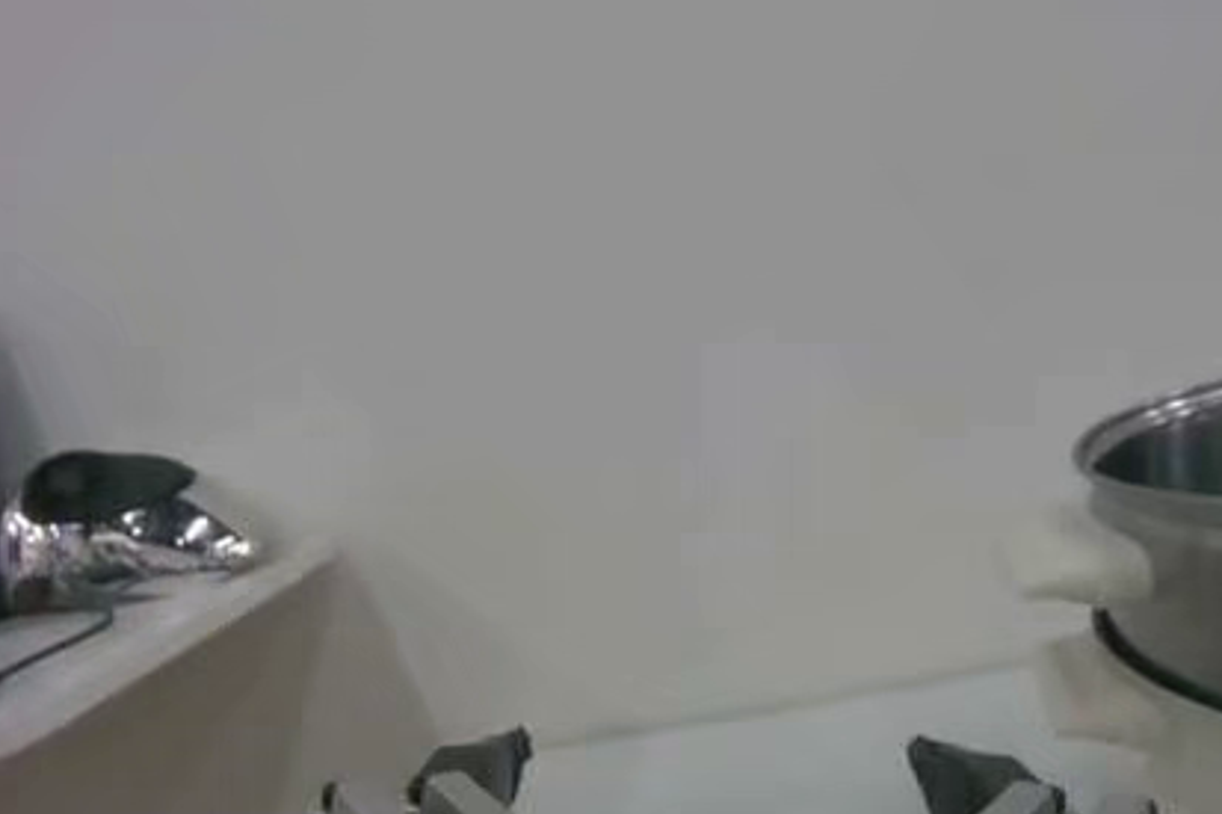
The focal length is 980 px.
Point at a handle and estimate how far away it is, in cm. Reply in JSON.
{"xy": [1072, 560], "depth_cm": 35.1}
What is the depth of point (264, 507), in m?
0.794
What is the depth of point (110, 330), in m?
0.785
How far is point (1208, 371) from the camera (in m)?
0.681
